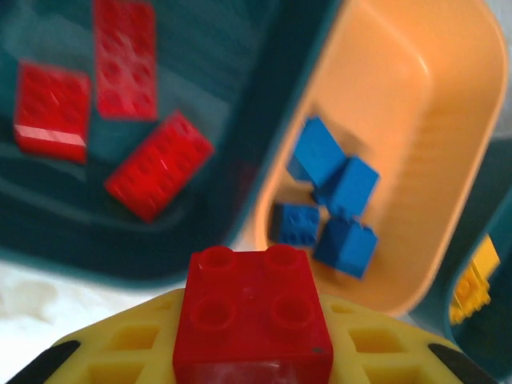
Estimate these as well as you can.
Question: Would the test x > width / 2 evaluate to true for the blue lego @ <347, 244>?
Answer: yes

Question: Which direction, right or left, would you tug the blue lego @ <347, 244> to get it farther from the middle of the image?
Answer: right

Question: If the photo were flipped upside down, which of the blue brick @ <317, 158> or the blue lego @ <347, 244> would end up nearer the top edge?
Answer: the blue lego

